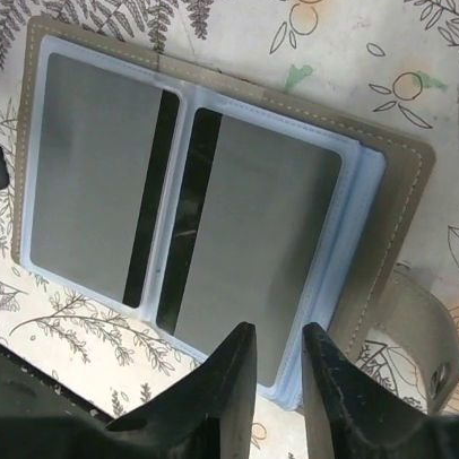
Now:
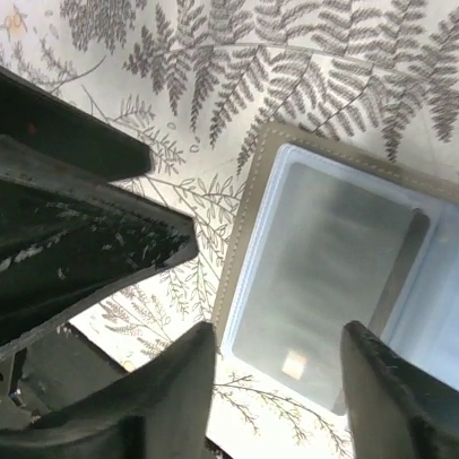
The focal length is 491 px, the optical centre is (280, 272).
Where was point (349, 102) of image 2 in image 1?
[116, 7]
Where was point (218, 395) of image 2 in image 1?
[47, 328]
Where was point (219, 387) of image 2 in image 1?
[47, 319]
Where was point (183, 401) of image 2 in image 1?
on the gripper
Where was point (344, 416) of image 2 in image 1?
[157, 328]
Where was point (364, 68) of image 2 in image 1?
out of view
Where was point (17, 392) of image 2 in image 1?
out of view
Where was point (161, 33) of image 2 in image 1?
out of view
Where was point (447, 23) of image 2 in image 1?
out of view
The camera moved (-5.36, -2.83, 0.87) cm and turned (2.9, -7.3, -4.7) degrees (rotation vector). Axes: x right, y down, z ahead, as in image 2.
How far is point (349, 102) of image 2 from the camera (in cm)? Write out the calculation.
Same point in image 1: (116, 7)
Lens distortion: small
Without the rotation = (116, 7) rotated by (-2.9, 7.3, 4.7) degrees = (206, 36)
Shift in x = 206 - 349 = -143 px
Pixels from centre = 206 - 280 = -74 px
Depth = (focal length × move right - pixels from centre × move ahead) / shift = (491 × (-5.36) - (-74) × 0.87) / (-143) = (-2631.76 - (-64.38)) / (-143) = -2567.38 / (-143) = 18.0 cm
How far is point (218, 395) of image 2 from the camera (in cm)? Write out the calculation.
Same point in image 1: (47, 328)
Lens distortion: small
Without the rotation = (47, 328) rotated by (-2.9, 7.3, 4.7) degrees = (114, 334)
Shift in x = 114 - 218 = -104 px
Pixels from centre = 114 - 280 = -166 px
Depth = (focal length × move right - pixels from centre × move ahead) / shift = (491 × (-5.36) - (-166) × 0.87) / (-104) = (-2631.76 - (-144.42)) / (-104) = -2487.34 / (-104) = 23.9 cm
